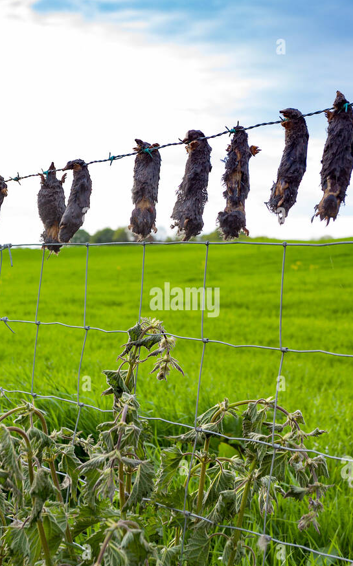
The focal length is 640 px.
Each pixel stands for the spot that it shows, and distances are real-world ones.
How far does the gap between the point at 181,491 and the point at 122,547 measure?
1.88 ft

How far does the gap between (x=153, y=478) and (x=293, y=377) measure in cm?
503

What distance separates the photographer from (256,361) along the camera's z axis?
7272 millimetres

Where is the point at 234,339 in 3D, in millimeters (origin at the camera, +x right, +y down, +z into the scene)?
(785, 755, 8630)

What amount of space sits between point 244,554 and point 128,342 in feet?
3.36

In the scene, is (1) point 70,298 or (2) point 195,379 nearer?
(2) point 195,379

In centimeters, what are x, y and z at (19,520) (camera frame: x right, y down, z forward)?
(-50, 76, 201)

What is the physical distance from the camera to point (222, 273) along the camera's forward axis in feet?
52.2

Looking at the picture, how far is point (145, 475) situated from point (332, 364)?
6.17 metres

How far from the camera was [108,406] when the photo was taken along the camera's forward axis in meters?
4.81

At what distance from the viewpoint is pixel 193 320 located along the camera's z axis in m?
10.2

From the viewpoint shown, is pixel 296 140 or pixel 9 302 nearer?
pixel 296 140

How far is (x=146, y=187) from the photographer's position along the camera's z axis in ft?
7.67

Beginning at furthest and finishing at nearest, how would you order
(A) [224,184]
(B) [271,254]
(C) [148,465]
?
(B) [271,254]
(A) [224,184]
(C) [148,465]

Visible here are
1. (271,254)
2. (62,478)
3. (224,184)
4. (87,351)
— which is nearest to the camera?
(224,184)

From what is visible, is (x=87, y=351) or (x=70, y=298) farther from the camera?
(x=70, y=298)

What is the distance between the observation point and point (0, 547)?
7.45 feet

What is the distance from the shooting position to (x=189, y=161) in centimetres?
225

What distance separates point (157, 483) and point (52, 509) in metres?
0.35

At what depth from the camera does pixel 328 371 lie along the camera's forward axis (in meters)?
7.06

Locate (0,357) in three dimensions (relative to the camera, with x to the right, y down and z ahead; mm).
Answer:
(-2104, 891, 7701)

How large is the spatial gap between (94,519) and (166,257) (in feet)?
62.8

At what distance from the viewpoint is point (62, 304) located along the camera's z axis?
1210 cm
